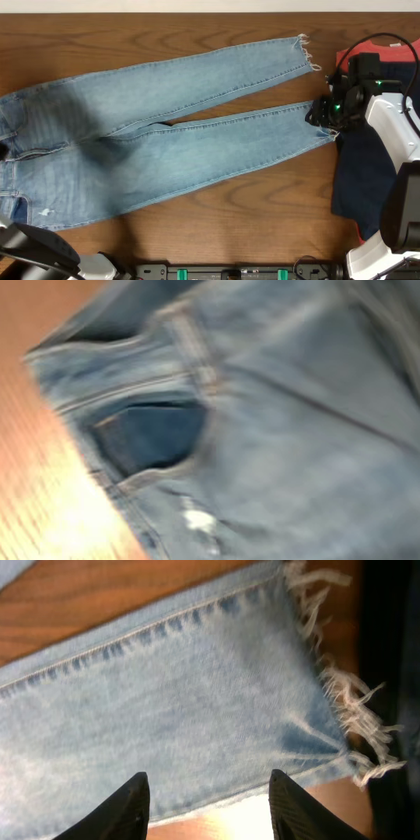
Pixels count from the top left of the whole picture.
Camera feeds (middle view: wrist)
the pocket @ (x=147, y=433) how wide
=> about 4.8 centimetres
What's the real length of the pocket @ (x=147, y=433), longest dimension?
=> about 7.2 centimetres
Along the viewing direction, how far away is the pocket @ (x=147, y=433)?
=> about 28.5 centimetres
